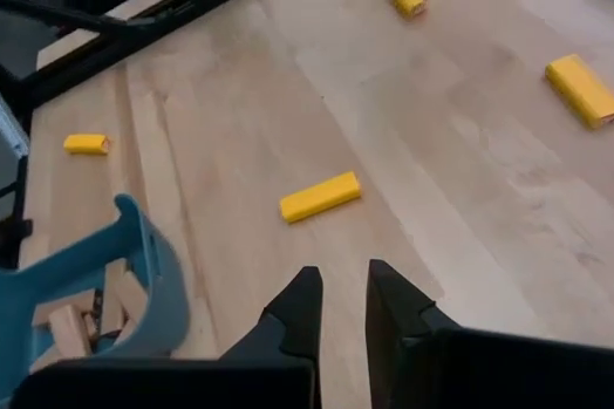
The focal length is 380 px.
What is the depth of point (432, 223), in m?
0.321
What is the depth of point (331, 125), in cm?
41.0
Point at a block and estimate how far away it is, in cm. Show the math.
Location: (335, 191)
Edges: (282, 212), (358, 182)
Span in the image = √((358 - 282)² + (212 - 182)²) = 82 px
Physical span ≈ 7.6 cm
Distance from the camera = focal length × physical span / span in the image = 380 × 7.6 / 82 = 35.2 cm
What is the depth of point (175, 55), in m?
0.579
